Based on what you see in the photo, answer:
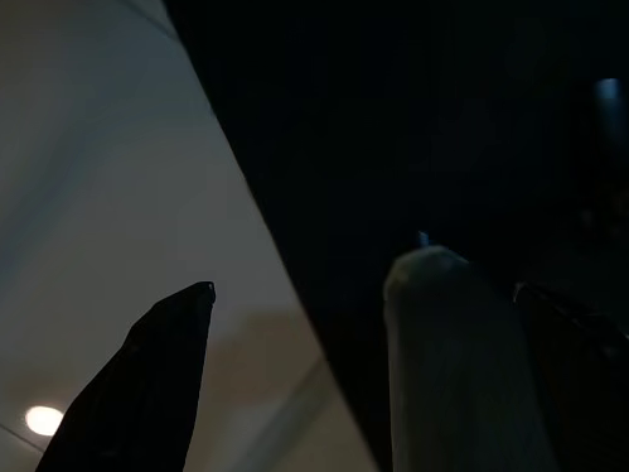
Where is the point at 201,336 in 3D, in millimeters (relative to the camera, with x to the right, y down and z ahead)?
(-23, 20, 104)

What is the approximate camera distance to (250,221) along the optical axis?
2.002ft

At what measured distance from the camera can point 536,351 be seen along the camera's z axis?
102 millimetres

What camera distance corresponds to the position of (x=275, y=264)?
0.62m

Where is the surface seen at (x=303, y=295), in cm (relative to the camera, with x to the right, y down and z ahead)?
(-1.5, 7.3, 62.2)

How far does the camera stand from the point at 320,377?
0.65 metres

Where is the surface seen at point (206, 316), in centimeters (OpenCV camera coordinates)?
(-2.3, 1.7, 10.7)

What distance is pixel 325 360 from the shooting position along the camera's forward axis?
64.6 cm

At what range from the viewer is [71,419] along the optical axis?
0.07m

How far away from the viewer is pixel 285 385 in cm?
65.9

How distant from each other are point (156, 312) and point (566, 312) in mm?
74

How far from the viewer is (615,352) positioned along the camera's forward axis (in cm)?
7.8

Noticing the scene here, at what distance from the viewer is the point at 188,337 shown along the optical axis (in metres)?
0.10
